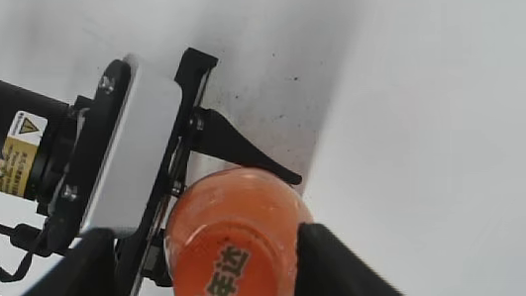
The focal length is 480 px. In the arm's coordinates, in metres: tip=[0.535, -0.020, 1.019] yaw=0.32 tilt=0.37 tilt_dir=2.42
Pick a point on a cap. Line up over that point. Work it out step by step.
Cap: pixel (234, 285)
Spot straight below the gripper: (226, 226)
Gap right in the picture ≈ 0.002 m
Gap up in the picture ≈ -0.019 m
Picture right, in the arm's axes = (cos(yaw), sin(yaw)) = (cos(0.32), sin(0.32)) = (0.949, 0.315)
Picture up, in the arm's axes = (-sin(yaw), cos(yaw)) = (-0.315, 0.949)
Move = gap right × picture right + gap up × picture up = 0.002 × (0.949, 0.315) + (-0.019) × (-0.315, 0.949) = (0.008, -0.017) m
New position = tip + move = (0.535, -0.020) + (0.008, -0.017) = (0.543, -0.037) m
Distance to move = √(0.008² + (-0.017)²) = 0.019 m
Already lined up (within 0.02 m)? 0.019 < 0.02, so yes
